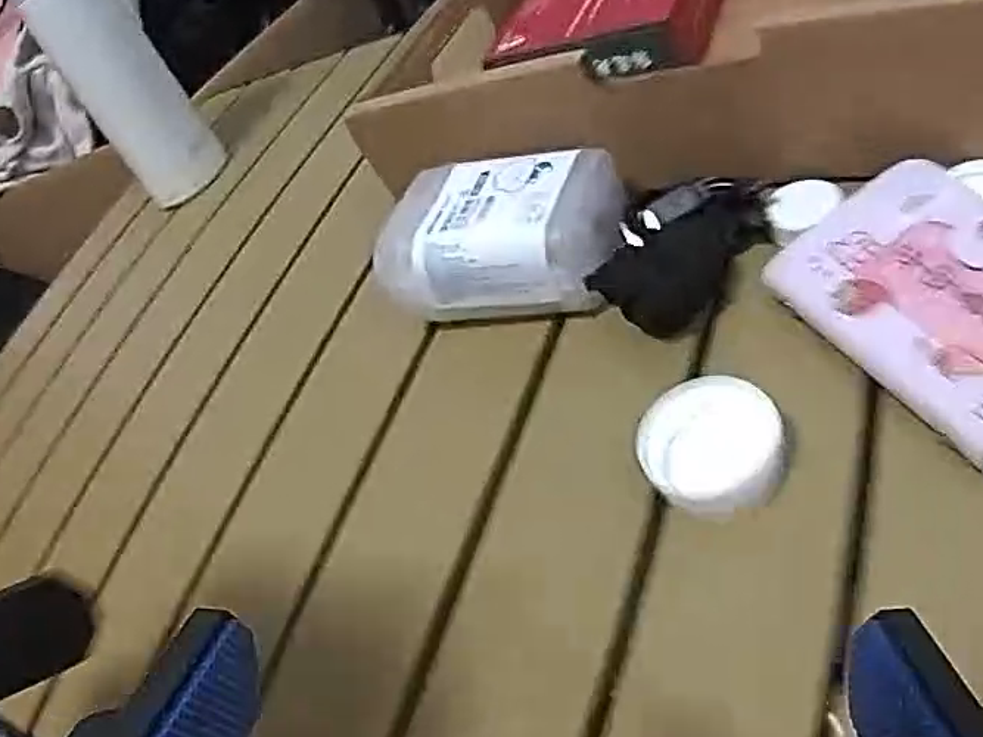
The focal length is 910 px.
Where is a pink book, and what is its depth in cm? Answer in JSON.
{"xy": [960, 302], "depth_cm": 23.8}
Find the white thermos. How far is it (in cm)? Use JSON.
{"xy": [114, 67], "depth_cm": 50.8}
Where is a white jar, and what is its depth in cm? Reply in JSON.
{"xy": [712, 442], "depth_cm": 24.5}
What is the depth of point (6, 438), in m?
0.464
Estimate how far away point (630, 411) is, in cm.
28.5
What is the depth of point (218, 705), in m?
0.099
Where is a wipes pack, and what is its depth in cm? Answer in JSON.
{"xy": [504, 230], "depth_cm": 30.8}
